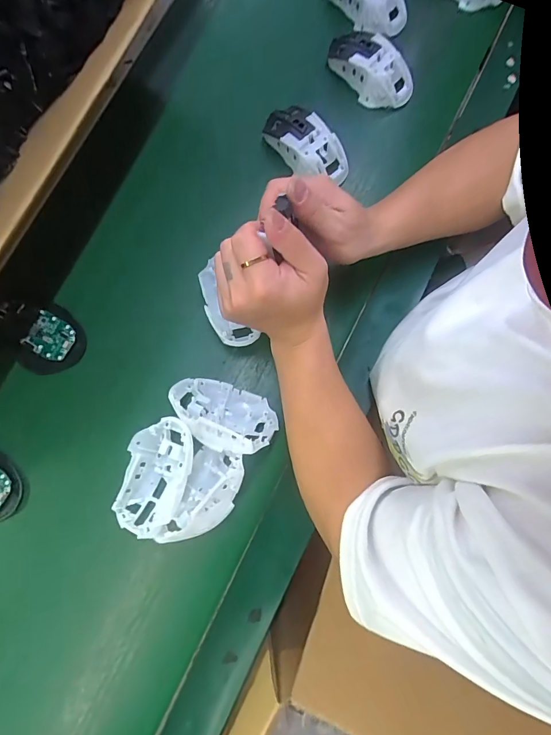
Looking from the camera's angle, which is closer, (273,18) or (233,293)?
(233,293)

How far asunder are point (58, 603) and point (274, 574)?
0.228 meters

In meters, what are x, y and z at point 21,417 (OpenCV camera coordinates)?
(-0.283, 0.056, 0.449)

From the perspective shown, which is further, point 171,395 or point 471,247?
point 471,247

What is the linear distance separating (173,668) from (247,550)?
134 mm

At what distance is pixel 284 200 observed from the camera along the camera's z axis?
320 millimetres

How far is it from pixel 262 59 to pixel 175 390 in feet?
1.560

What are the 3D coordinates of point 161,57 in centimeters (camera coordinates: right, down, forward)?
(-14.5, -39.4, 51.1)

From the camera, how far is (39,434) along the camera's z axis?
1.453 feet

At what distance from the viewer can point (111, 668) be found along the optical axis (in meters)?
0.409

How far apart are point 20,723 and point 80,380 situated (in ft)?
1.144

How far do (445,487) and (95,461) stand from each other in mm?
356

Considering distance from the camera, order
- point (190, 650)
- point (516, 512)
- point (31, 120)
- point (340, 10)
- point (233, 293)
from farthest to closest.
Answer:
1. point (340, 10)
2. point (31, 120)
3. point (190, 650)
4. point (233, 293)
5. point (516, 512)

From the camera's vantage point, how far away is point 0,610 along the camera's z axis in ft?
1.385

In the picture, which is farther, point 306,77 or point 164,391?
point 306,77

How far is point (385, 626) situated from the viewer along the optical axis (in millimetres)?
287

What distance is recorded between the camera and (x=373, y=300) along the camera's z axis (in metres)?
0.468

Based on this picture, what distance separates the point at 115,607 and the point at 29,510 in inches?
5.37

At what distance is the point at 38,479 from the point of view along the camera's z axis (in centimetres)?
43.6

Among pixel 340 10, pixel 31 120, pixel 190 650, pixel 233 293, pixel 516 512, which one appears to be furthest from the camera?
pixel 340 10

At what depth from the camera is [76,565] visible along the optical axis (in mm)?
423

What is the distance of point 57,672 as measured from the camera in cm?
41.2

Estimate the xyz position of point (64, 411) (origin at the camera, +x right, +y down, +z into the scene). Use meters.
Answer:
(-0.231, 0.048, 0.441)
